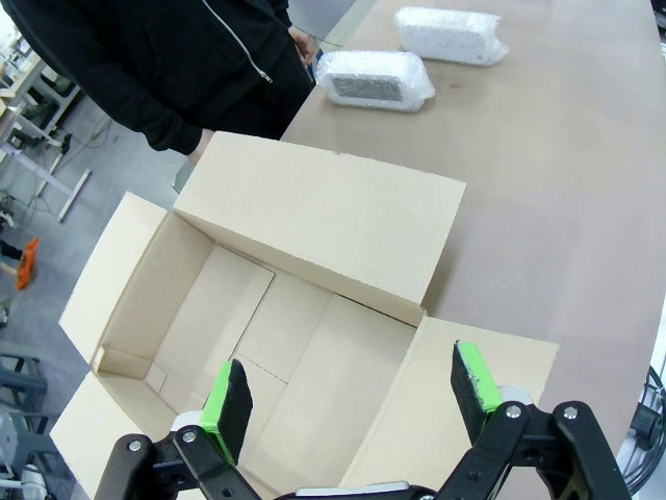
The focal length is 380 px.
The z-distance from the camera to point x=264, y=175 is 421 mm.
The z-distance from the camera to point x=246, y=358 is 462 mm.
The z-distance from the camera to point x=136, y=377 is 494 mm.
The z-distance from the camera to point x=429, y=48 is 529 mm.
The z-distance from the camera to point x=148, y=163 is 2254 mm.
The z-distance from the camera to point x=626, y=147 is 386 mm.
